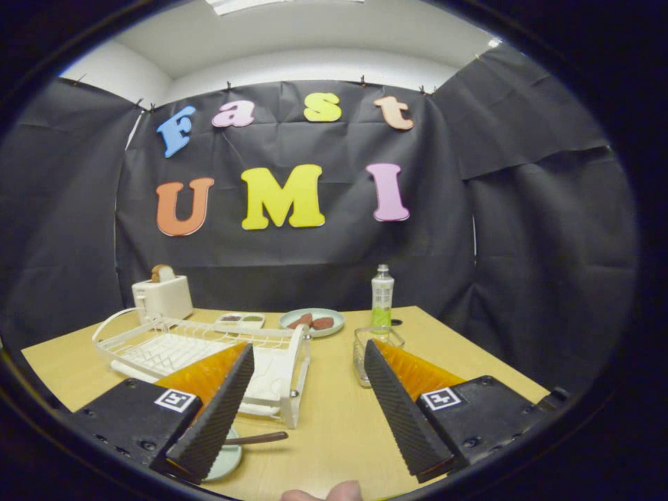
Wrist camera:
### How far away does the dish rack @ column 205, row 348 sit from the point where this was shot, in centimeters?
41.6 centimeters.

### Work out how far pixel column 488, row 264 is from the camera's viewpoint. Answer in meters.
0.848 meters.

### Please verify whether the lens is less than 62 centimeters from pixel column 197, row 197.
No.

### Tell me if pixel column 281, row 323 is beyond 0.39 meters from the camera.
Yes.

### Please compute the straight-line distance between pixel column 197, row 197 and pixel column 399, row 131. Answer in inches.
40.4 inches.

